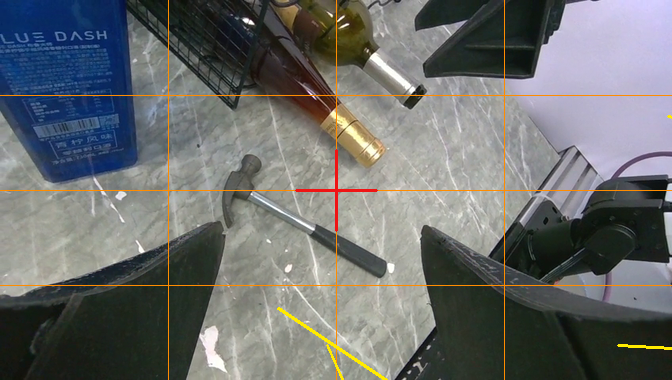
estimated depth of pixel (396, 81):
35.6 centimeters.
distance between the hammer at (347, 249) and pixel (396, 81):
18.1 centimeters.
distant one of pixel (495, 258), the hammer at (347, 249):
Pixel (495, 258).
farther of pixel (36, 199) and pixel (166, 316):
Pixel (36, 199).
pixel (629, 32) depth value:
49.2 centimeters.
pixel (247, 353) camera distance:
25.5 centimeters.
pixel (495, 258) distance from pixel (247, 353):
30.7 centimeters.
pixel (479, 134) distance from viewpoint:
49.9 centimeters.
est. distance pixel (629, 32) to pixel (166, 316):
67.4 centimeters.
